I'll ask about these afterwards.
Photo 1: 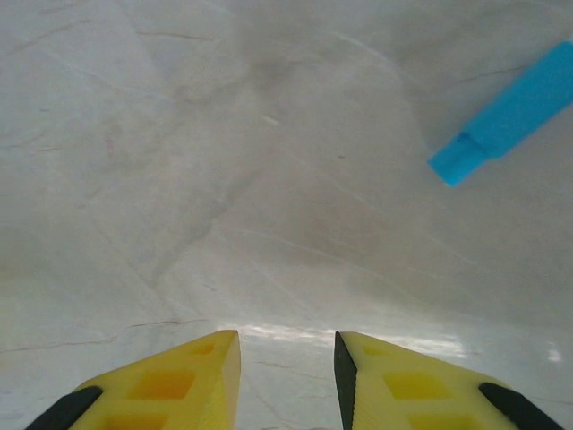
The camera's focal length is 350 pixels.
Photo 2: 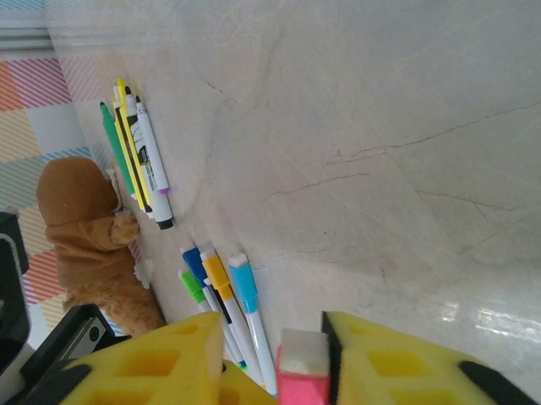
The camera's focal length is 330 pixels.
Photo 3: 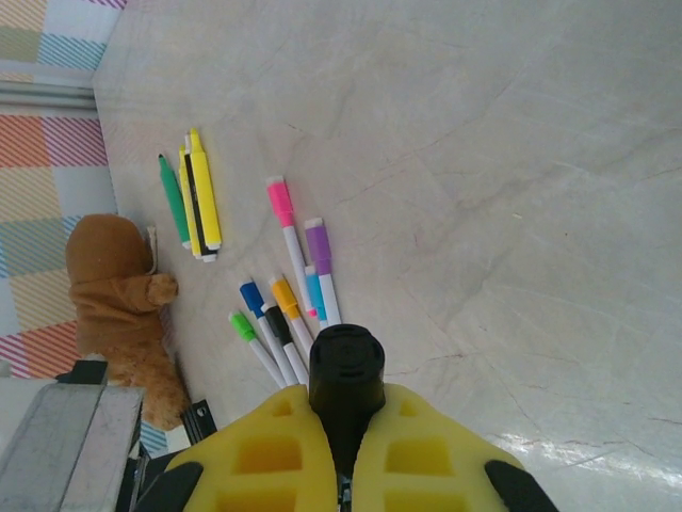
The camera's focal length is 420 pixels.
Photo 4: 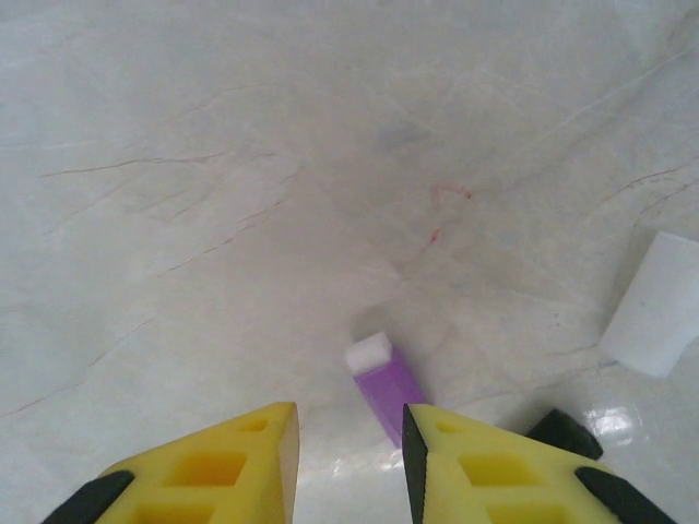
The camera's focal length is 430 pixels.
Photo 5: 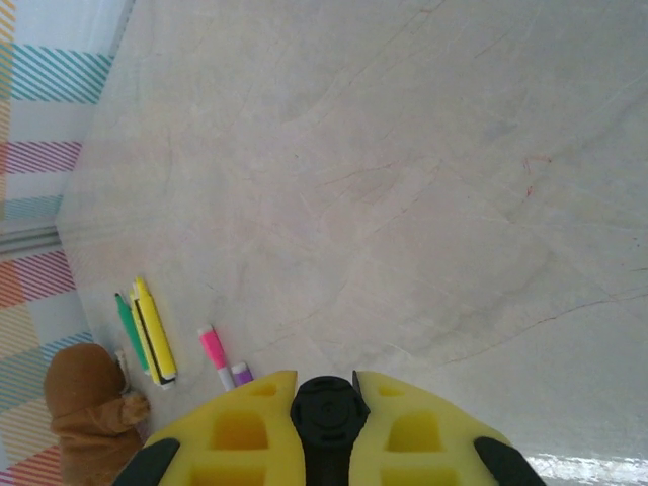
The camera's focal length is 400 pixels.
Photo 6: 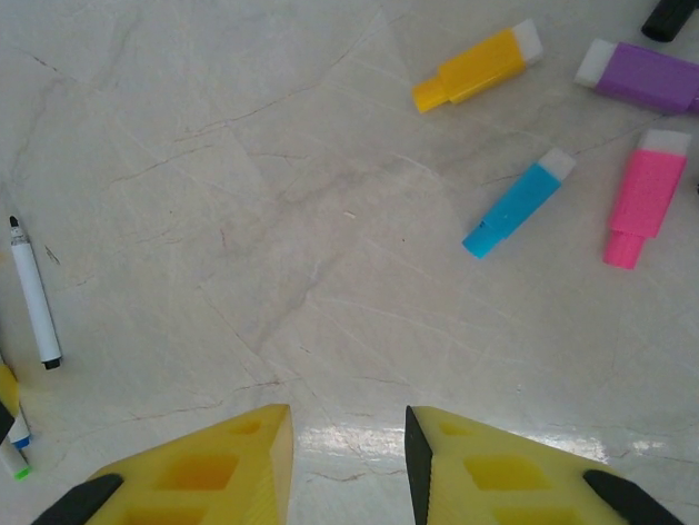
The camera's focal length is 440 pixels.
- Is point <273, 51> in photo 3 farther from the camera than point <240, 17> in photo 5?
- yes
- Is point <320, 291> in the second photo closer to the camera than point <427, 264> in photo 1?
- no
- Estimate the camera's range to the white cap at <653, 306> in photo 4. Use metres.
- 0.095 metres
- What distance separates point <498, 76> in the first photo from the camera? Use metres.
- 0.084 metres
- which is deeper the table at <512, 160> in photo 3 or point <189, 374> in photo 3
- point <189, 374> in photo 3
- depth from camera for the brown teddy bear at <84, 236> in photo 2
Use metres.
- 0.455 metres
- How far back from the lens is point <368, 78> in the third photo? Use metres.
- 0.252 metres
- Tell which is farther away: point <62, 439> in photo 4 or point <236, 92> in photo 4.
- point <62, 439> in photo 4
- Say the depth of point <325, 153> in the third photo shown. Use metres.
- 0.291 metres
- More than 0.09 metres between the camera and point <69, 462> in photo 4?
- yes
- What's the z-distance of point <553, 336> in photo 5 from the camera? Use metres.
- 0.160 metres
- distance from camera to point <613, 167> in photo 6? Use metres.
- 0.138 metres
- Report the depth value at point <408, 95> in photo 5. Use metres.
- 0.182 metres
